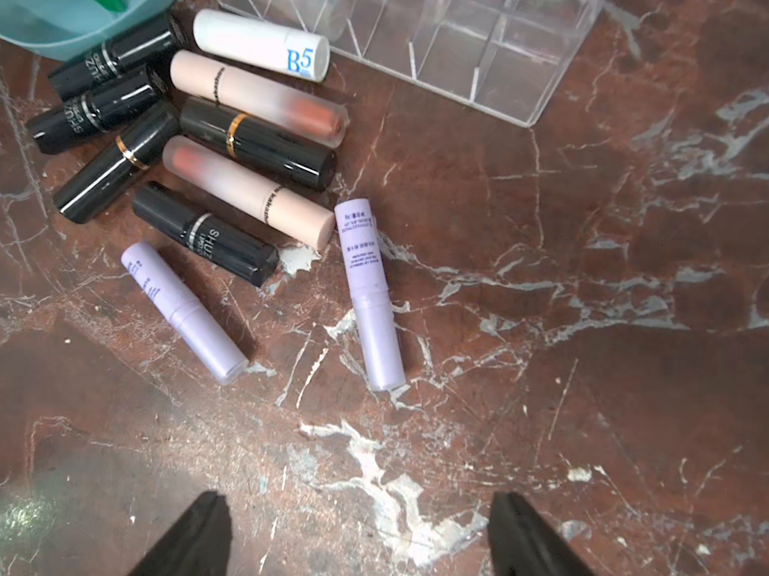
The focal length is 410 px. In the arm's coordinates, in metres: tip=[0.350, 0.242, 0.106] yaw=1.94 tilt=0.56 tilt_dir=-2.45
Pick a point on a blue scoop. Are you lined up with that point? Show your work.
Blue scoop: at (55, 21)
Going straight down, the gripper lands at: (400, 405)
Error right in the picture ≈ -0.198 m
Error up in the picture ≈ 0.197 m
Picture right, in the arm's axes = (cos(yaw), sin(yaw)) = (cos(1.94), sin(1.94)) = (-0.361, 0.933)
Picture up, in the arm's axes = (-sin(yaw), cos(yaw)) = (-0.933, -0.361)
Move = error right · picture right + error up · picture up = -0.198 · (-0.361, 0.933) + 0.197 · (-0.933, -0.361) = (-0.112, -0.256) m
New position = tip + move = (0.350, 0.242) + (-0.112, -0.256) = (0.238, -0.014) m
Length of the move = √((-0.112)² + (-0.256)²) = 0.279 m
Lined up (within 0.02 m)? 0.279 ≥ 0.02, so no
